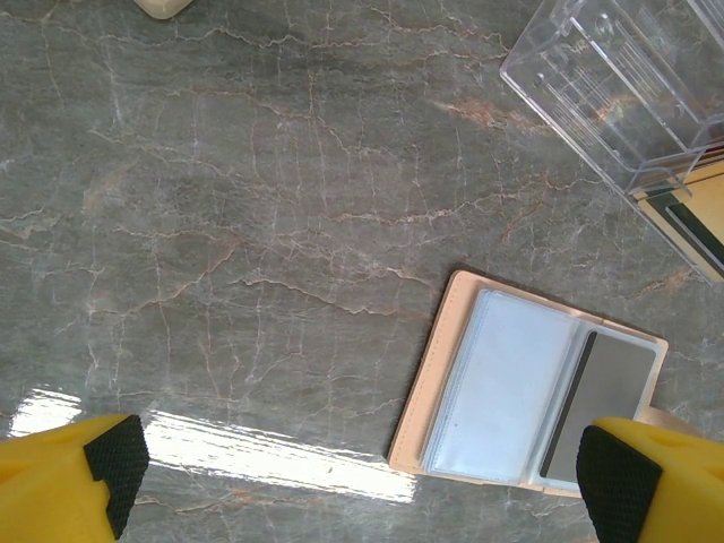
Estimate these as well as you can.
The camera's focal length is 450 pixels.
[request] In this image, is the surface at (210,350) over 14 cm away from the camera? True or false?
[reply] true
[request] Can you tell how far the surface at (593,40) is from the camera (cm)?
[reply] roughly 22 cm
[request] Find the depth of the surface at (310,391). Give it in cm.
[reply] roughly 21 cm
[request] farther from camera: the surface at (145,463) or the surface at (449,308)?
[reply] the surface at (449,308)
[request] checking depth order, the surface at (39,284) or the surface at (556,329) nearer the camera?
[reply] the surface at (39,284)
